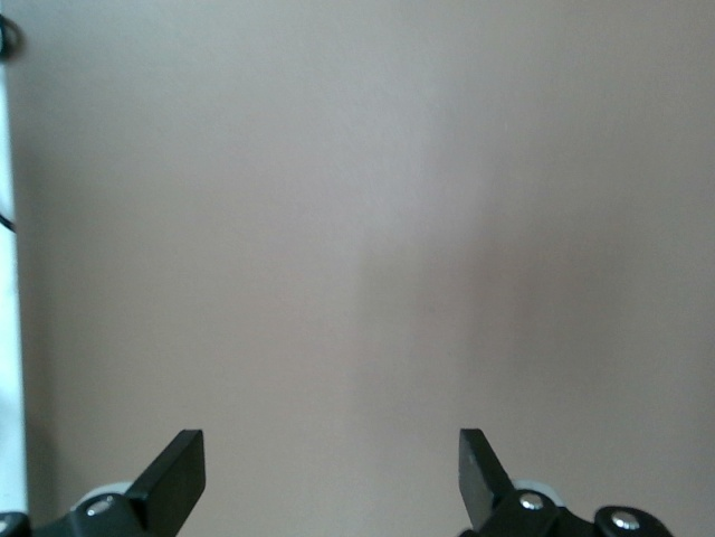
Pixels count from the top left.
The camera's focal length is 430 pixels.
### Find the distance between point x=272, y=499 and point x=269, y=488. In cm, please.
1 cm

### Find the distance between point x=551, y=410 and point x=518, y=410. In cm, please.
2 cm

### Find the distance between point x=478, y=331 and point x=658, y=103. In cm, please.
18 cm

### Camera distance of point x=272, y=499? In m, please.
0.37 m

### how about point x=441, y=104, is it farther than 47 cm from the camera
No

